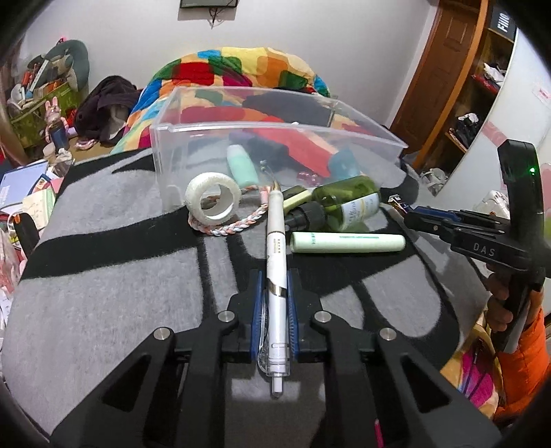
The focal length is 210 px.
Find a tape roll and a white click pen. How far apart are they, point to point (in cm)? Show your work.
Tape roll: at (226, 206), depth ~ 15.6 cm
White click pen: at (278, 366), depth ~ 8.4 cm
Offset in the image plane ~ 8.9 cm
Depth offset = 15.6 - 8.4 = 7.2 cm
Distance = sqrt(offset in the image plane**2 + depth offset**2) = sqrt(8.9**2 + 7.2**2) = 11.4 cm
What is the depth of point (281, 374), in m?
0.083
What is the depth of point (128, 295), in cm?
10.9
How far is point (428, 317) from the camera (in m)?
0.130
